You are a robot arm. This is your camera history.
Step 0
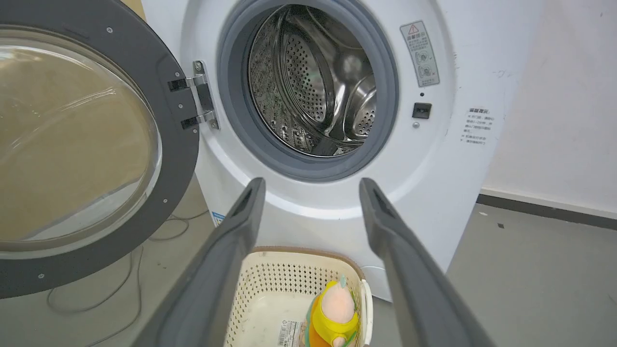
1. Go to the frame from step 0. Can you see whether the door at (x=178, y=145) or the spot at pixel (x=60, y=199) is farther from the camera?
door at (x=178, y=145)
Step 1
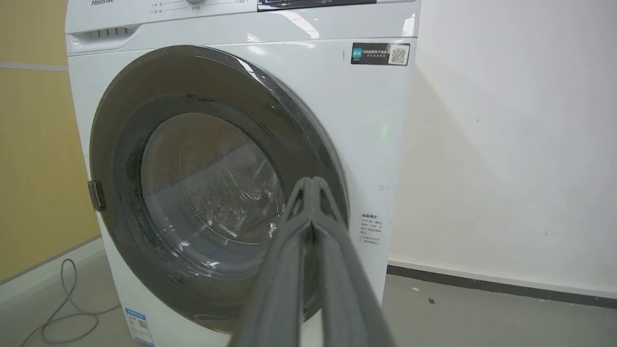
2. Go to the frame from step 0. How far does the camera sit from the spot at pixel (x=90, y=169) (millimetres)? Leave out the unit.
374
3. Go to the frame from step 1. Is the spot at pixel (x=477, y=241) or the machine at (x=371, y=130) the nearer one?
machine at (x=371, y=130)
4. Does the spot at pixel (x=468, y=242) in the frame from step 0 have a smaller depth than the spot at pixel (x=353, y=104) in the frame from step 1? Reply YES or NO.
NO.
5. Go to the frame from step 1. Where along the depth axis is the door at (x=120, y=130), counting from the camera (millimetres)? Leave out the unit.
398
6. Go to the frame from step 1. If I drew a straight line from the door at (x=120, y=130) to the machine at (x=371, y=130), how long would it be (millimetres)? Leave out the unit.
415
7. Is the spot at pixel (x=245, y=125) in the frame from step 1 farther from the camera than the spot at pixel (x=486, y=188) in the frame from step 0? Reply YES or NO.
NO.
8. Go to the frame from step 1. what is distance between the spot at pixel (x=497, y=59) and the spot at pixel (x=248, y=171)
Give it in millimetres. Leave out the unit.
756
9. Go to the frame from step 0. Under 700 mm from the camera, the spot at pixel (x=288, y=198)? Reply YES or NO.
YES.
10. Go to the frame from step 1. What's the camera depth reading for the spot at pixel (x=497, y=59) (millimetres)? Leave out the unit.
651
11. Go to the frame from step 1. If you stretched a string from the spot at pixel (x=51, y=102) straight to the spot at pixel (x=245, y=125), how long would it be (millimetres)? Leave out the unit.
959
